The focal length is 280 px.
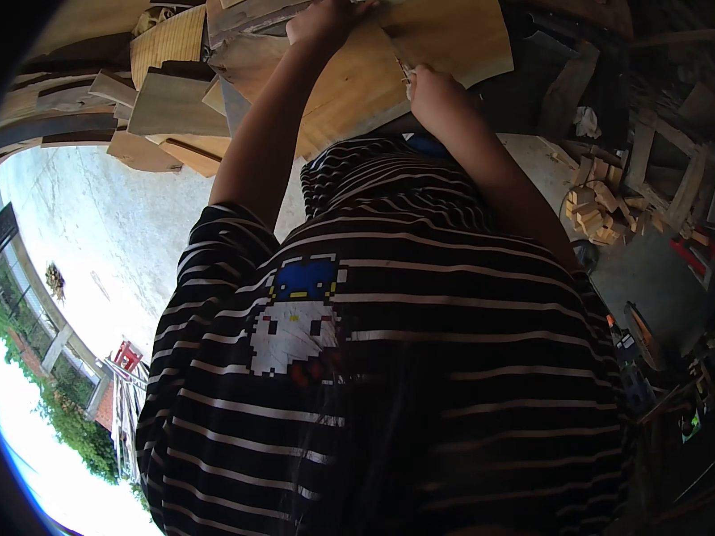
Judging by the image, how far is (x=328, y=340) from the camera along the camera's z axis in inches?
4.64

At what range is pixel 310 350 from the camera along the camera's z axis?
11.7 cm

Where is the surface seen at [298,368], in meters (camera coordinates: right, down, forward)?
(-0.027, 0.044, 0.114)

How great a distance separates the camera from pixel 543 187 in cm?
116.9

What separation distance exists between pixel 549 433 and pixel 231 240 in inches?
10.22

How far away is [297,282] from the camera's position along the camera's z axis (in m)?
0.136

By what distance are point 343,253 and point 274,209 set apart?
18.0 centimetres

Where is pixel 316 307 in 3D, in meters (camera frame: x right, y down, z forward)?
(-0.019, 0.018, 0.127)

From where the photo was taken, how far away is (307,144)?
46.4 centimetres

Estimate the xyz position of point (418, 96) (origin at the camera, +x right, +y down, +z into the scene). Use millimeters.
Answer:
(66, -201, 270)

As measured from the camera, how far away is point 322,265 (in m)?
0.137

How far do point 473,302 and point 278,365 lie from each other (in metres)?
0.098

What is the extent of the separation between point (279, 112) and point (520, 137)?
1235 mm

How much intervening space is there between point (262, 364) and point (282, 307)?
0.030 m

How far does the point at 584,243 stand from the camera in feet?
4.245

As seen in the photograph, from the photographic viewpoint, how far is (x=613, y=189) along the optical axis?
92.1 centimetres

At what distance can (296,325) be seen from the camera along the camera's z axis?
4.91 inches
